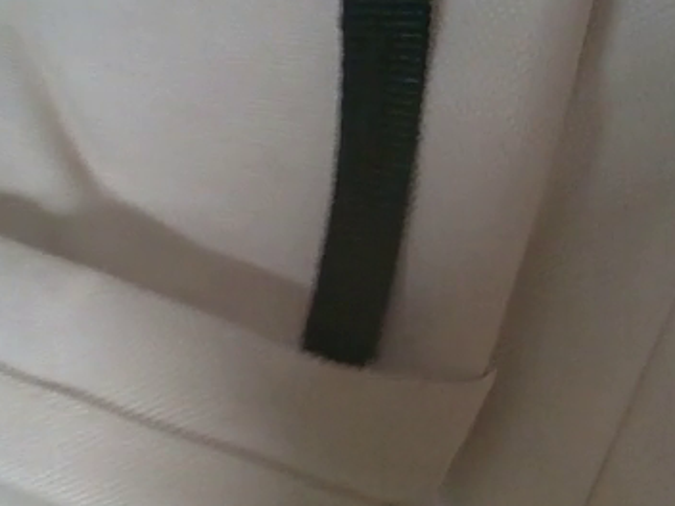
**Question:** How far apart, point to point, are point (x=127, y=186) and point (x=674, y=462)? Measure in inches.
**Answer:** 3.4 inches

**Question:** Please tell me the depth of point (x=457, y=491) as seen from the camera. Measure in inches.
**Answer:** 4.2 inches

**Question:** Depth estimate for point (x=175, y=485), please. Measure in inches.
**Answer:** 4.1 inches

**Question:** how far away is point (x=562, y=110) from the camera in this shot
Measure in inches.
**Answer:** 3.8 inches

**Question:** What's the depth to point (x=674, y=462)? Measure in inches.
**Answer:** 4.1 inches

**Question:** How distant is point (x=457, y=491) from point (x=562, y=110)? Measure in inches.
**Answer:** 2.1 inches

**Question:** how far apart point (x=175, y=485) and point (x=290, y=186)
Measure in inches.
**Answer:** 1.8 inches

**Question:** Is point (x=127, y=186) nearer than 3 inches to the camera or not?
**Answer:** no

